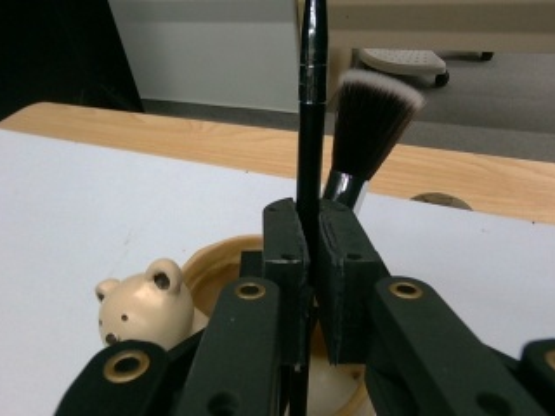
Question: From the camera, how far is the point at x=66, y=227?
Answer: Depth: 28.2 cm.

Question: Checking: how far is the makeup brush at x=368, y=111 from my camera right now?
Answer: 8.9 cm or so.

Question: In terms of depth, which comes first from the camera: the thin black stick at x=311, y=104 or the point at x=439, y=80?
Answer: The thin black stick at x=311, y=104, by the look of it.

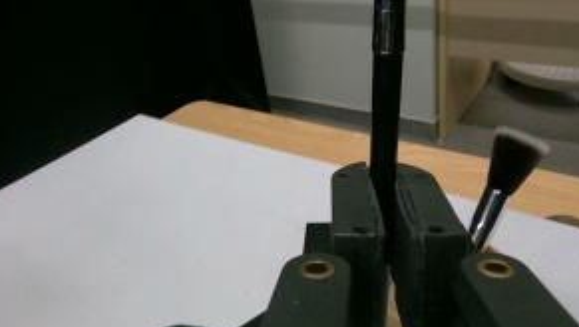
Question: From the camera, how far is the thin black stick at x=385, y=84?
Answer: Depth: 9.0 cm.

Question: Checking: how far is the point at x=144, y=78 from my camera right now?
Answer: 127.9 cm or so.

Question: In terms of depth, which comes first from the camera: the point at x=110, y=22 or the point at x=514, y=254?
Answer: The point at x=514, y=254, by the look of it.

